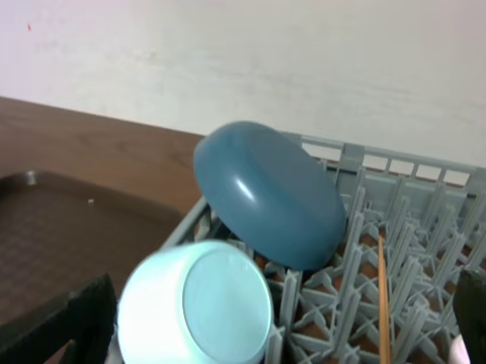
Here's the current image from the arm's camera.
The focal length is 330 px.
> As viewed from the wrist camera, by how much is the wooden chopstick above or below the gripper's line (cm)? Round it.
19 centimetres down
> How far do I shift left or right to line up with the wooden chopstick (cm)? Round it.
10 centimetres to the right
> How far does the arm still need to advance before the fingertips are even with the wooden chopstick (cm)? Round it.
18 centimetres
